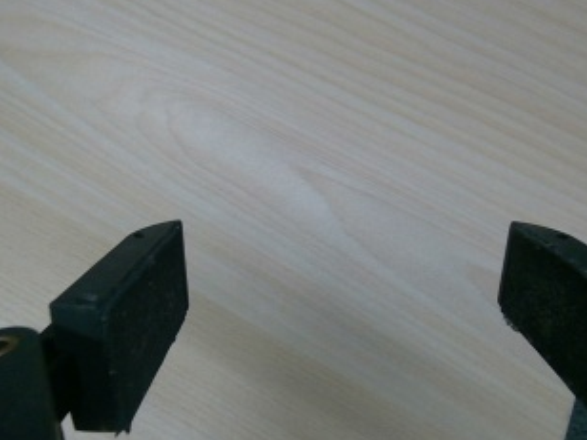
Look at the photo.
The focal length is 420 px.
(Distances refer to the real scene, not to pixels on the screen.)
- Any idea how far pixel (96, 328) is from pixel (223, 322)? No need to be exact. Tell me briefly.
- Around 10 centimeters.
- Any idea how far pixel (353, 421) is from pixel (473, 244)? No need to be exact. Tell me briefly.
- Around 9 centimeters.
- Any idea how far pixel (75, 202) is from pixel (63, 166)? No need to be exact. Tell me briefly.
- Around 2 centimeters.
- distance camera pixel (223, 322)
No need to be exact. Tell me briefly.
- Roughly 16 centimeters.
